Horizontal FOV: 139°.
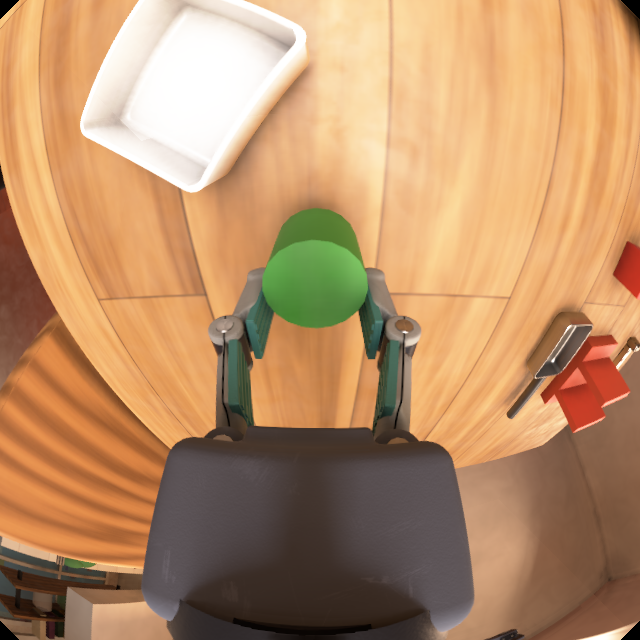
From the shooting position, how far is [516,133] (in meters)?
0.12

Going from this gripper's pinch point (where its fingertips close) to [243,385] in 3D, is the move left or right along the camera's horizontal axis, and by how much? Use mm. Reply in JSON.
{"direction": "left", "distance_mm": 25}

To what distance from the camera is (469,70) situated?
93mm

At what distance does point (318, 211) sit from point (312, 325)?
0.06 meters

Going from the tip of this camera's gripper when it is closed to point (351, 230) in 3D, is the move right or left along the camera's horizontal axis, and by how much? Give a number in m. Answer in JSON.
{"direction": "right", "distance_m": 0.019}

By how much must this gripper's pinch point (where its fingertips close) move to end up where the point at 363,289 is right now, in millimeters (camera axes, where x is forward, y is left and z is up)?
(-18, -22, 4)

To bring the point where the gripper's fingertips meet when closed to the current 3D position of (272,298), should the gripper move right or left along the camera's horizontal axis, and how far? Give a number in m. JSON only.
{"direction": "left", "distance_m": 0.020}

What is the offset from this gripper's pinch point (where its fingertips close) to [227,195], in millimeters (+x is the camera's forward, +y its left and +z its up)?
(21, 60, 74)

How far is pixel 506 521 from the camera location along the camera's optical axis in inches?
68.87

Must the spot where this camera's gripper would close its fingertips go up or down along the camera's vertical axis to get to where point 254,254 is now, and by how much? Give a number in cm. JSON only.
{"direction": "up", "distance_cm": 3.8}

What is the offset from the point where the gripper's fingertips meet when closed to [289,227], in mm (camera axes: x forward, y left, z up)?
(-12, 13, 35)

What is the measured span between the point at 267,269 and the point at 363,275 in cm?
4.2

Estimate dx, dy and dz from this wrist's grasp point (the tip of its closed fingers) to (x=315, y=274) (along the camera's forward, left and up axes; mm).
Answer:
(-23, 0, 10)

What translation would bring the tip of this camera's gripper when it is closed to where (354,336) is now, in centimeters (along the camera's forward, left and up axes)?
(10.6, -3.4, -2.5)

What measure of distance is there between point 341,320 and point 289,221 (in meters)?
0.06

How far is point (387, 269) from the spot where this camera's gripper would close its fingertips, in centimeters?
8.5

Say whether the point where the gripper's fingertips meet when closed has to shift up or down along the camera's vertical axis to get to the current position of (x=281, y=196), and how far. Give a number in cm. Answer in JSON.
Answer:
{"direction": "up", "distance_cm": 7.1}

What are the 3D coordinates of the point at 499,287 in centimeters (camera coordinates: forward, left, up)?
(20.2, -16.4, 3.0)

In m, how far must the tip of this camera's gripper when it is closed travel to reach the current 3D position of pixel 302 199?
0.07

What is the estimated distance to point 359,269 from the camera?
0.11 metres
